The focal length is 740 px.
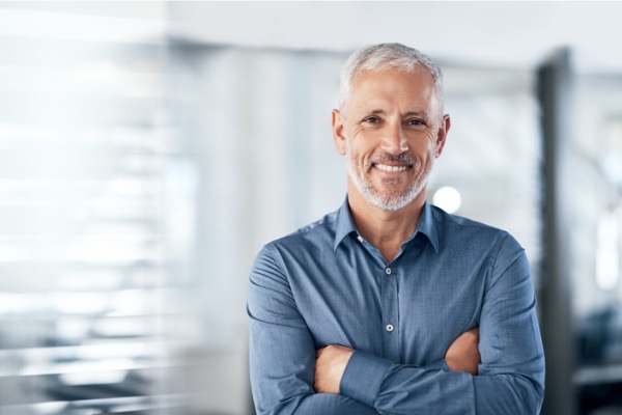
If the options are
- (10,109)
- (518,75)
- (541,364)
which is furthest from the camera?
(518,75)

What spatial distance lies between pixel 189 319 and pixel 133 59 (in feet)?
3.82

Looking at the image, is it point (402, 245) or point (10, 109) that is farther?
point (10, 109)

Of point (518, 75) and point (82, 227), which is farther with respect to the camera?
point (518, 75)

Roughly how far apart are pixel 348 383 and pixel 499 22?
275 centimetres

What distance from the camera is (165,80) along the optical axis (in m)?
3.29

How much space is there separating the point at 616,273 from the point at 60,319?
278 centimetres

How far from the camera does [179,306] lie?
129 inches

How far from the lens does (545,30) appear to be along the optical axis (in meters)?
3.72

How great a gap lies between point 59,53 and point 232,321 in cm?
138

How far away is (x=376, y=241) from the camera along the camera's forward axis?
5.05 ft

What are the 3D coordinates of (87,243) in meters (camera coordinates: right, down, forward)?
(-0.96, 0.15, 3.16)

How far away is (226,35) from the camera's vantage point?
3.35 metres

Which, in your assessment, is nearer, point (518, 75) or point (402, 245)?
point (402, 245)

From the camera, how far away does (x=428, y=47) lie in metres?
3.57

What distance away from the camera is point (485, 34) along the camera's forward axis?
365cm

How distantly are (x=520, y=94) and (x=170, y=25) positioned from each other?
180 centimetres

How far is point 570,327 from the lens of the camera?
374cm

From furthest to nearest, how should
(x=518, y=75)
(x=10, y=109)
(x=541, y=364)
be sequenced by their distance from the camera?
1. (x=518, y=75)
2. (x=10, y=109)
3. (x=541, y=364)

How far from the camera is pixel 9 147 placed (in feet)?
10.0

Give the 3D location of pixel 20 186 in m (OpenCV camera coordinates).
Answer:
(-1.21, -0.09, 3.07)

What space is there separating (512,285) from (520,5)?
261cm

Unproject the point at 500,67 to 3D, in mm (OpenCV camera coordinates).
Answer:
(956, -705, 3738)
